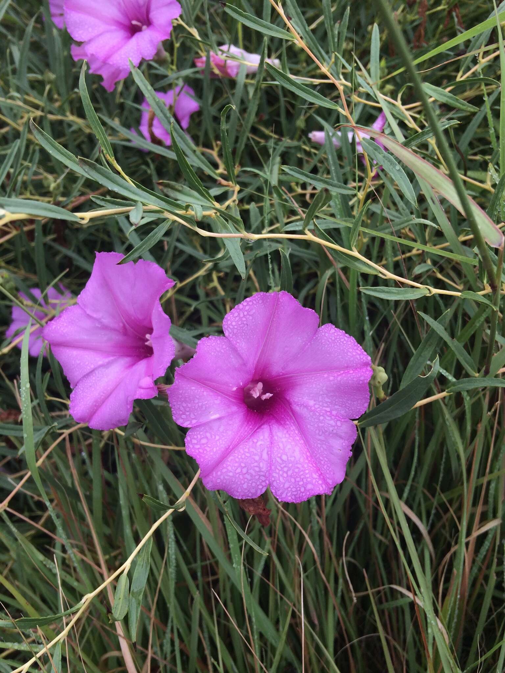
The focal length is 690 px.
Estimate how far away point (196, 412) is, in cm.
23.0
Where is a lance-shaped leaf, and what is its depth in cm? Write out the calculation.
Pixel: (400, 400)
Edges: (360, 427), (438, 371)
Size in the image = √((438 - 360)² + (427 - 371)²) = 96 px
Real size ≈ 3.2 cm
Distance = focal length × real size / size in the image = 690 × 3.2 / 96 = 23.0 cm
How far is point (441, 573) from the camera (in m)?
0.29
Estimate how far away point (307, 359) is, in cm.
23.8
